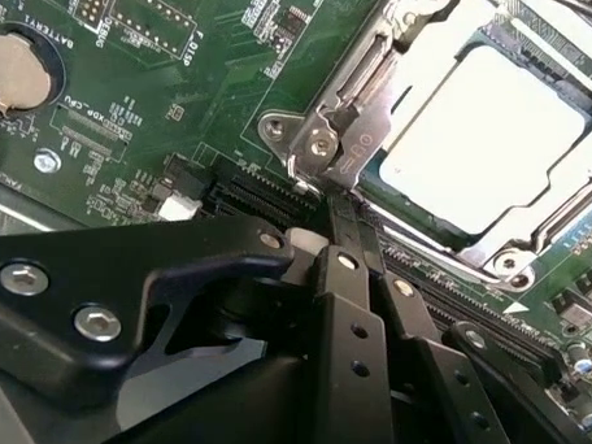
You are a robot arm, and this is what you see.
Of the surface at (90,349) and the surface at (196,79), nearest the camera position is the surface at (90,349).
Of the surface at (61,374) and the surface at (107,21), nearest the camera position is the surface at (61,374).
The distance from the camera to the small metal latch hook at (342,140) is 14.0 cm.
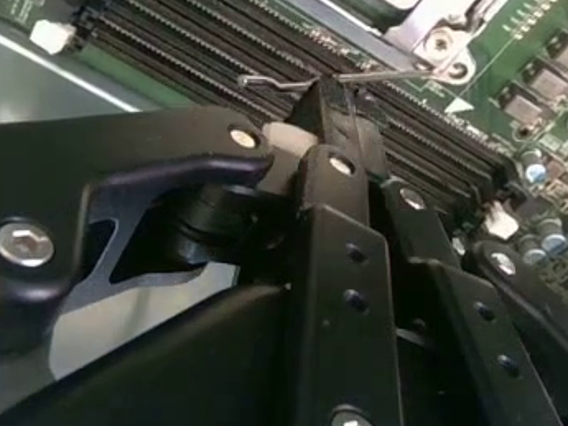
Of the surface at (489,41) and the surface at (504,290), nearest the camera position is the surface at (504,290).
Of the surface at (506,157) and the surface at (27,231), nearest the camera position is the surface at (27,231).
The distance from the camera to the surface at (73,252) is 7.3 cm.
